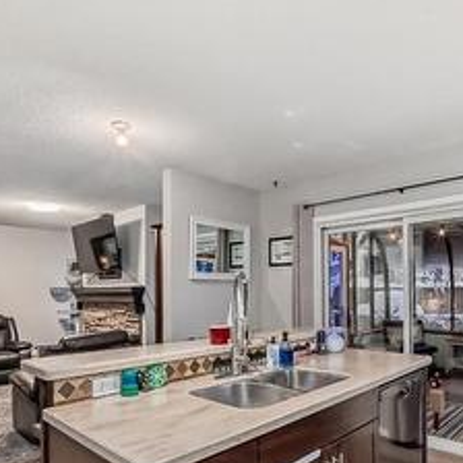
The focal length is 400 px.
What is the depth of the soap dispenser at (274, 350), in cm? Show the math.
Opposite edges: (273, 335), (272, 369)
Real size ≈ 19.2 cm
Apparent size = sqrt((273 - 272)^2 + (369 - 335)^2) = 34 px
Distance from the camera = focal length * real size / apparent size = 400 * 19.2 / 34 = 225.9 cm
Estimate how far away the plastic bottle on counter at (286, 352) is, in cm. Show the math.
Opposite edges: (286, 331), (286, 368)
Real size ≈ 21.0 cm
Apparent size = 368 - 331 = 37 px
Distance from the camera = focal length * real size / apparent size = 400 * 21.0 / 37 = 227.0 cm
